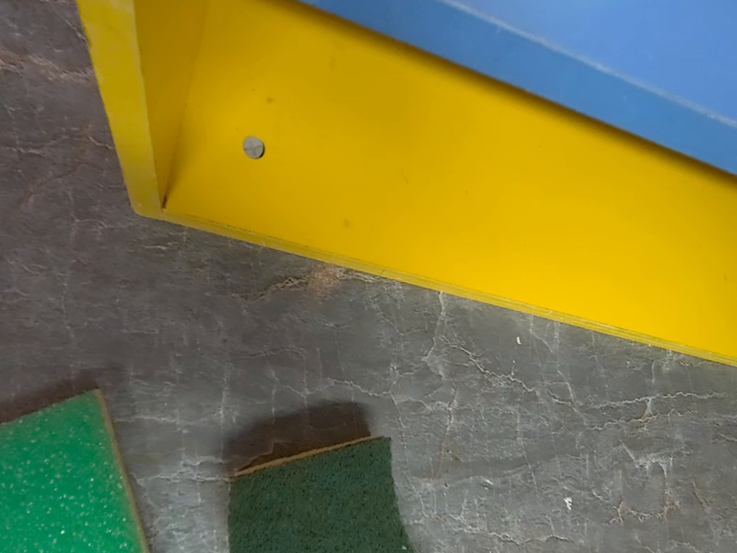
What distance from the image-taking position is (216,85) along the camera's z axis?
211mm

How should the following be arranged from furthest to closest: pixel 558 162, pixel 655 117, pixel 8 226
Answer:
1. pixel 558 162
2. pixel 8 226
3. pixel 655 117

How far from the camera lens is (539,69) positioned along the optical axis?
0.335 feet

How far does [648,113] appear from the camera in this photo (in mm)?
110

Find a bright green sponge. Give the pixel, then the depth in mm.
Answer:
[6, 527], 143 mm

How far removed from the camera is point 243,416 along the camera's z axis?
196 millimetres

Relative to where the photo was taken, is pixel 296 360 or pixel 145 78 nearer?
pixel 145 78

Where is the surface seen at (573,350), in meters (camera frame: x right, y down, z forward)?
(0.110, 0.038, 0.265)

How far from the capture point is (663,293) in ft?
0.920

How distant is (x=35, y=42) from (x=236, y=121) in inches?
3.49

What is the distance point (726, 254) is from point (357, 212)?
234mm

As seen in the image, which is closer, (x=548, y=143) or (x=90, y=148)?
(x=90, y=148)

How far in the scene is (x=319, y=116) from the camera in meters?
0.226

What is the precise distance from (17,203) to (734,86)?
9.08 inches

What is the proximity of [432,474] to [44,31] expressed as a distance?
25.0 cm

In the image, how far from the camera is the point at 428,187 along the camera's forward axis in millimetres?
239

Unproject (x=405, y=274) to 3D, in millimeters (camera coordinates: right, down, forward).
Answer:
(16, 0, 227)

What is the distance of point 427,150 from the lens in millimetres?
243
